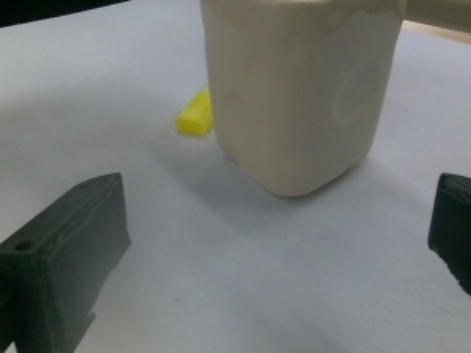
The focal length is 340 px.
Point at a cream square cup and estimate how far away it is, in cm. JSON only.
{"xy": [300, 40], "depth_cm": 13.1}
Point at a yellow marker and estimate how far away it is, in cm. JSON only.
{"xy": [193, 121], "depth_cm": 24.4}
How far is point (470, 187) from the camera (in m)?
0.081
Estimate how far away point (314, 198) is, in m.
0.195
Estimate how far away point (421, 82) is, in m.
0.298
